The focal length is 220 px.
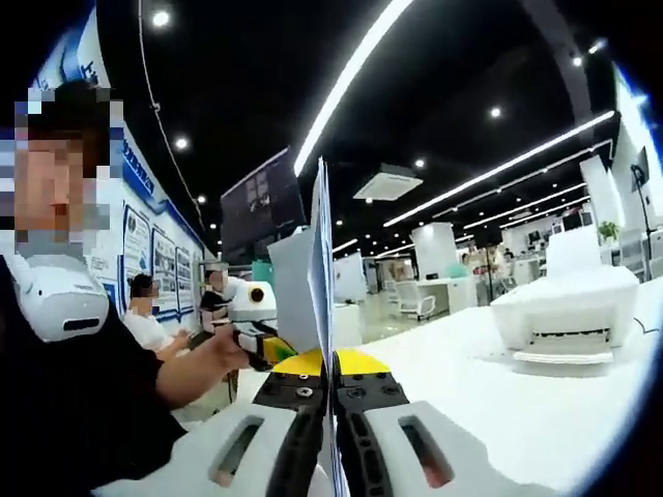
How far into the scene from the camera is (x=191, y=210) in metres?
3.880

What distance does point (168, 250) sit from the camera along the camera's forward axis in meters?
2.637

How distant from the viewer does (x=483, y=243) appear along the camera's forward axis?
3192 mm

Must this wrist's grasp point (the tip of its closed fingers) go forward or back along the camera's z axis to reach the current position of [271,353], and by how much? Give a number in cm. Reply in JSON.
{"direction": "forward", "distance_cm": 11.3}

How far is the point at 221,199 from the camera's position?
1189mm

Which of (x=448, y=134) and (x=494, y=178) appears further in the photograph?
(x=494, y=178)

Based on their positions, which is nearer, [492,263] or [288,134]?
[288,134]

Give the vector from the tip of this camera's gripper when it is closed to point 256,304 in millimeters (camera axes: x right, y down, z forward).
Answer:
(-128, 28, 198)

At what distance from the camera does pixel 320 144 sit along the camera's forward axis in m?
2.806

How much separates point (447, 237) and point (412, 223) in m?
1.020

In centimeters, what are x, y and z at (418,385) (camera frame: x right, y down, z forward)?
(19.3, 29.4, 38.8)

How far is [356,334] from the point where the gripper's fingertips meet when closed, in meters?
2.235

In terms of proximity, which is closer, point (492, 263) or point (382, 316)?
point (492, 263)

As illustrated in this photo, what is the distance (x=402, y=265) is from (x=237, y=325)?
546.6 centimetres

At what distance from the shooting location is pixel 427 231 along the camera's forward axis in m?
5.313

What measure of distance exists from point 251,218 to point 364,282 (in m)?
1.932

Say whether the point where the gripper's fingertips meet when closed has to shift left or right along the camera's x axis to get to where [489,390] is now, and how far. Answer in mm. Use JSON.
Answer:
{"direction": "right", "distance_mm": 289}

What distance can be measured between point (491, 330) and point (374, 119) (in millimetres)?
2654

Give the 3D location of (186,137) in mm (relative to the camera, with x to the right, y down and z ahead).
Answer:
(-1839, -1478, 2071)

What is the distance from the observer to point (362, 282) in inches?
105.79

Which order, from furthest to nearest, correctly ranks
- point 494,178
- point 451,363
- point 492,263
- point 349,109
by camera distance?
1. point 494,178
2. point 492,263
3. point 349,109
4. point 451,363

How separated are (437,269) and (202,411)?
18.002 feet

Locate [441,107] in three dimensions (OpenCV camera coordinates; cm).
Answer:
(142.4, -185.5, 206.6)

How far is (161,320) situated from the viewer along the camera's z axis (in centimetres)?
206.6

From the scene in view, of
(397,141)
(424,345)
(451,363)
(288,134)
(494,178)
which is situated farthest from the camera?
(494,178)

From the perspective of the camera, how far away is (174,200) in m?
2.880

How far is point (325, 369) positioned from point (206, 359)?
0.361 m
